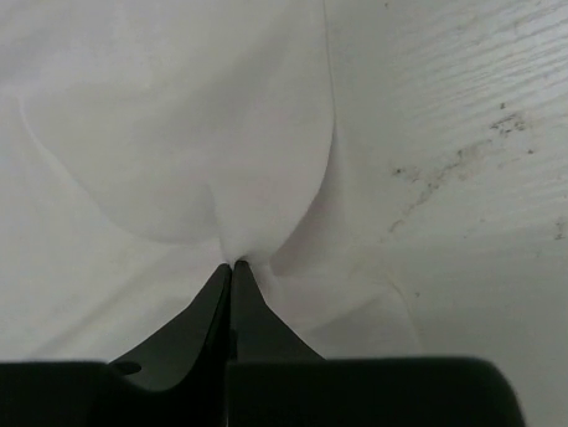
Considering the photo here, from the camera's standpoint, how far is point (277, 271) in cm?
18.8

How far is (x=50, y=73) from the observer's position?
23.6 cm

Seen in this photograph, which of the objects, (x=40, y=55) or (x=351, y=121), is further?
(x=40, y=55)

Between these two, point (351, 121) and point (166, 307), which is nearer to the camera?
point (351, 121)

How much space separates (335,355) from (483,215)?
7.1 cm

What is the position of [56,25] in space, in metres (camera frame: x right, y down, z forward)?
(-0.112, -0.093, 0.232)

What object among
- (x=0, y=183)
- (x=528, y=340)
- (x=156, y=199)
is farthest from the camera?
(x=0, y=183)

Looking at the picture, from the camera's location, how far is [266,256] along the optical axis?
189 mm

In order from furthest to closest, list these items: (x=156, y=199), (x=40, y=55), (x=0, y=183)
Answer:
(x=0, y=183) → (x=40, y=55) → (x=156, y=199)

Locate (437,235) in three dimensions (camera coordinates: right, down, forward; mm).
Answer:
(50, 7, 162)

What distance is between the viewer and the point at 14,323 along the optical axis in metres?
0.263

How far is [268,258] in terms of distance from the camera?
0.189 meters

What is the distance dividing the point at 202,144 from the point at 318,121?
2.01 inches

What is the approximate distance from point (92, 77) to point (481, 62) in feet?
0.550

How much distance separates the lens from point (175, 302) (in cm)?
21.1

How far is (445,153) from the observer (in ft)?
0.522

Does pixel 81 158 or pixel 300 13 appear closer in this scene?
pixel 300 13

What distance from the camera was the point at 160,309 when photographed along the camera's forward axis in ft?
0.707

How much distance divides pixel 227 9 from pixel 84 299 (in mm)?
153

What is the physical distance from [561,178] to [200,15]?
0.143 metres

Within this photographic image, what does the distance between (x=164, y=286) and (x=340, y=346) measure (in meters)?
0.083

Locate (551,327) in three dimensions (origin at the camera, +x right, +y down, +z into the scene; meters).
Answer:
(0.079, 0.034, 0.150)

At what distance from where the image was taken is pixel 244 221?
0.628 ft
